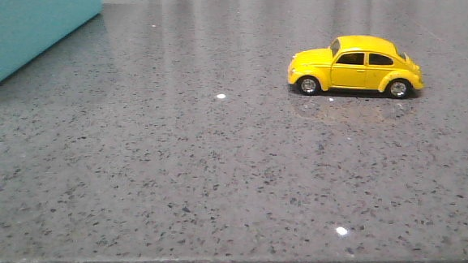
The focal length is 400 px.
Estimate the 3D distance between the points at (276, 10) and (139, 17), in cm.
28.4
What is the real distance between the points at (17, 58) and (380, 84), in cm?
30.9
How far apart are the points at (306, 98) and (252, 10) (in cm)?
48.5
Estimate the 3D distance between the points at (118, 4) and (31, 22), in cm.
41.1
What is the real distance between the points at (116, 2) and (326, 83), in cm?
58.2
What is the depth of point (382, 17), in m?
0.774
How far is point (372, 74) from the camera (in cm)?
30.3
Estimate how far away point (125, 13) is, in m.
0.765
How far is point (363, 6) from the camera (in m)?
0.762
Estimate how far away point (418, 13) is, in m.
0.839
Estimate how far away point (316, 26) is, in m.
0.772
